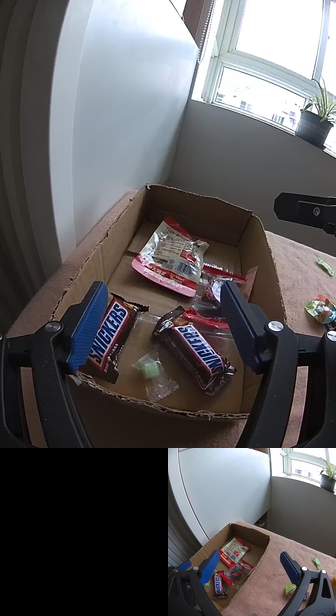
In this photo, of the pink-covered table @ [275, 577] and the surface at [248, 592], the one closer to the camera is the surface at [248, 592].
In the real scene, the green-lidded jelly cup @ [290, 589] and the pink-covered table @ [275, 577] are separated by 6 cm, point to point.
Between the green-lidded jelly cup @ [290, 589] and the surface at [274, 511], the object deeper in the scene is the surface at [274, 511].
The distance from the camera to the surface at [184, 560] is 32 cm.
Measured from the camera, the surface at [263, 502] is 60 cm away.
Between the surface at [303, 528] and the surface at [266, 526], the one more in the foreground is the surface at [303, 528].
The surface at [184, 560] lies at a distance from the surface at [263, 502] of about 70 cm.
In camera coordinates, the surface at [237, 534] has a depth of 32 cm.
